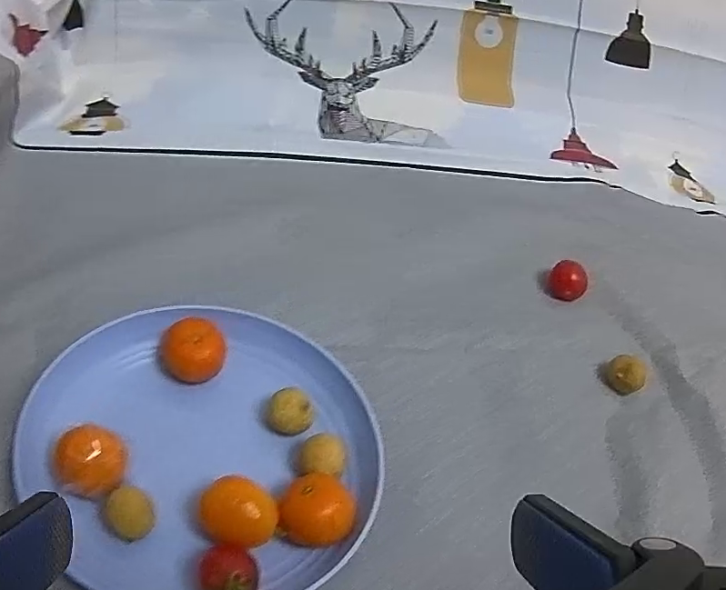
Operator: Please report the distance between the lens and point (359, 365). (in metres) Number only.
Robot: 0.435
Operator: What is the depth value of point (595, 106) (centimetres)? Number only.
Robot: 70.7
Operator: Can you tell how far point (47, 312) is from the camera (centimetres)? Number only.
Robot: 41.0
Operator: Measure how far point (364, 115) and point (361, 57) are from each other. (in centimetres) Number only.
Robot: 7.4
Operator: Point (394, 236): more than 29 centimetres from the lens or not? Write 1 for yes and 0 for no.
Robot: 1
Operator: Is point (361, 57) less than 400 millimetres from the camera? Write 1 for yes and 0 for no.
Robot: 0
